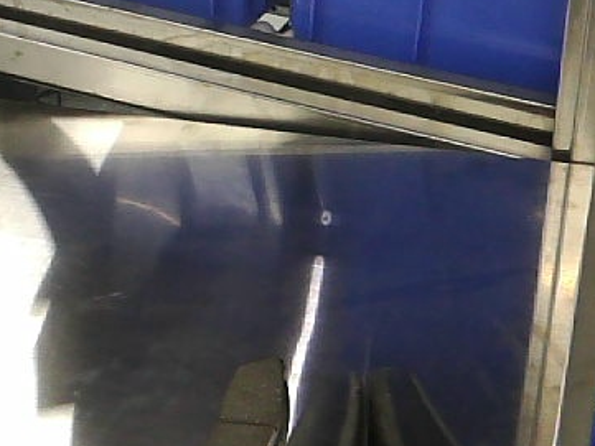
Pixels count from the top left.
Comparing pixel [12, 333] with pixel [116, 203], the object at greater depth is pixel [116, 203].
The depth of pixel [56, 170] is 68.3 cm.
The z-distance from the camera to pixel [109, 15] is 77.3 cm.
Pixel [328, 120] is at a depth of 71.0 cm.
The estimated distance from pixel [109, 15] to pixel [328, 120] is 23.3 cm.
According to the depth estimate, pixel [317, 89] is 73.1 cm from the camera.
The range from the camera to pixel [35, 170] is 68.5 cm.
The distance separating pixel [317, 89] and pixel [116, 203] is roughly 21.1 cm.
